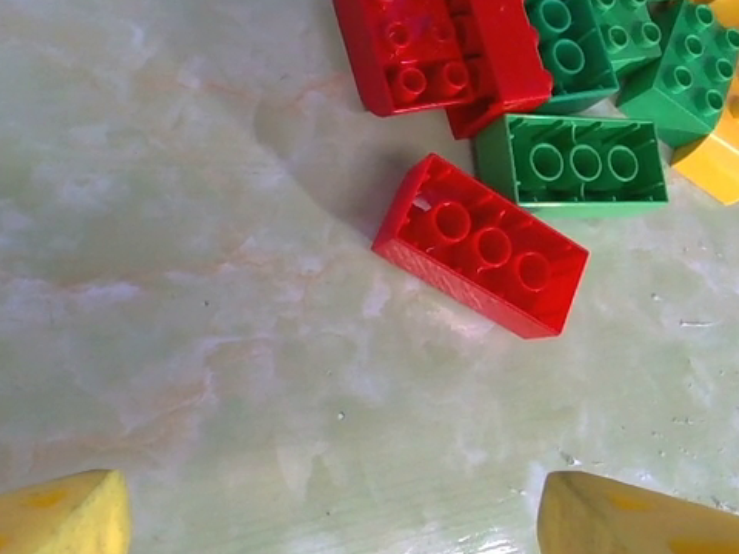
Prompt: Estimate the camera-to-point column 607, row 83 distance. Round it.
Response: Looks like 22 centimetres.

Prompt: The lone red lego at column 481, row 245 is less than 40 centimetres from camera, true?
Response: Yep.

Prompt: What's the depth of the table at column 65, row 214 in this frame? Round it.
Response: It's about 17 centimetres away.

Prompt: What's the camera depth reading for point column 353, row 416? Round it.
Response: Roughly 19 centimetres from the viewpoint.

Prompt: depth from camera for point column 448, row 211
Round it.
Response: About 19 centimetres from the camera.

